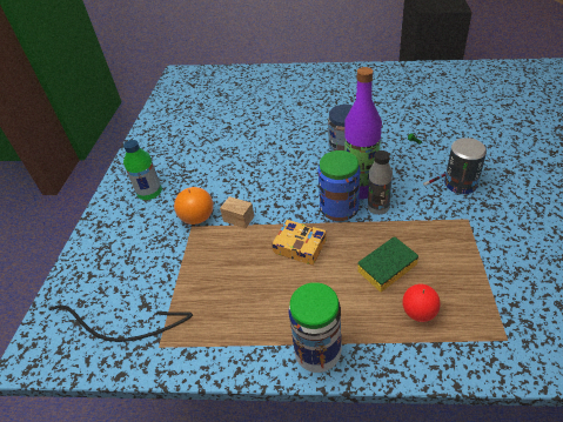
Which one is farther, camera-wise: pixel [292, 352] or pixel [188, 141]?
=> Pixel [188, 141]
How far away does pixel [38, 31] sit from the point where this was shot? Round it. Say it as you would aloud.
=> Two hundred nine centimetres
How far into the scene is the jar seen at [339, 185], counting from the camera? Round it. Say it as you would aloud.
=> Ninety centimetres
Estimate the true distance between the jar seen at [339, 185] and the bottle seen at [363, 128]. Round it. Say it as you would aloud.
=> Twelve centimetres
